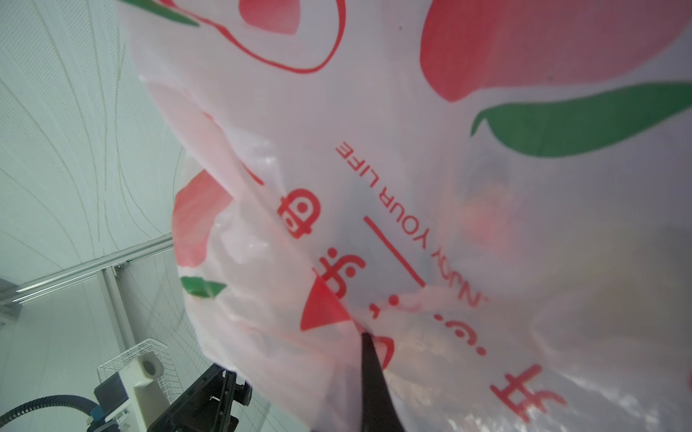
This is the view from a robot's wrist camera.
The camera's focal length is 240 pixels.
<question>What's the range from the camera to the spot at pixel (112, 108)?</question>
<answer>~40.8 cm</answer>
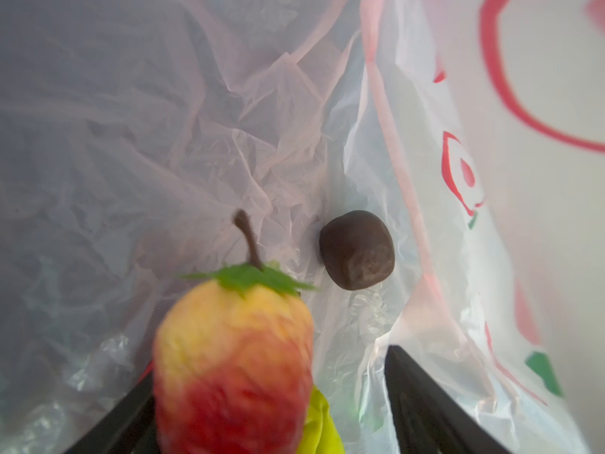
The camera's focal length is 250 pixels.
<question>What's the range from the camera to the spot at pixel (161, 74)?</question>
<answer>~10.8 cm</answer>
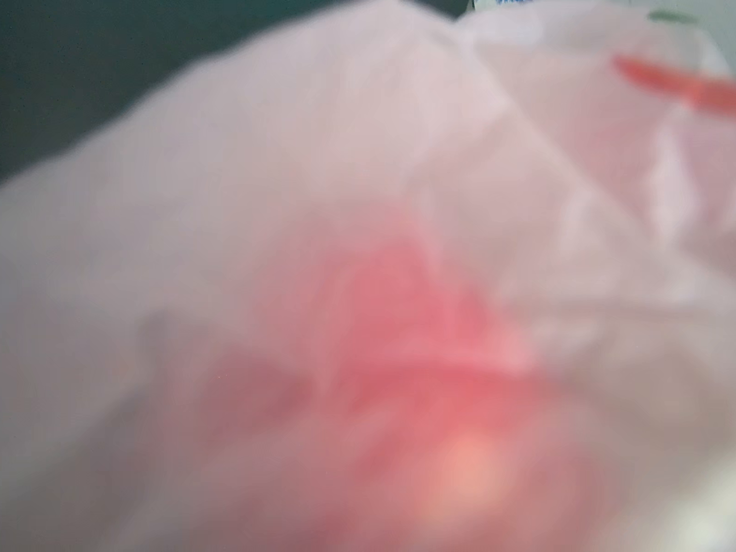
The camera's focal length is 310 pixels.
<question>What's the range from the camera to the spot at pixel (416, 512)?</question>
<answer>~6.2 cm</answer>
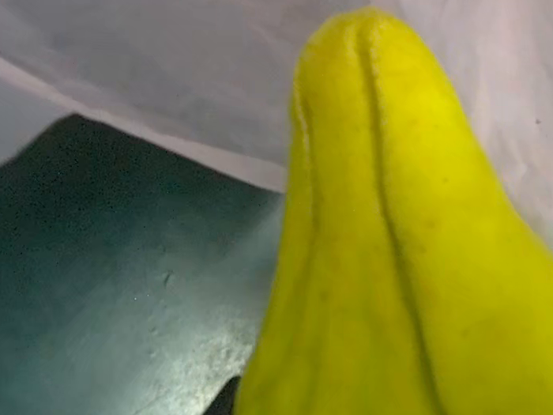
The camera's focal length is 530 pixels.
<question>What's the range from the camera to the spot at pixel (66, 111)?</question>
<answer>~15.3 cm</answer>
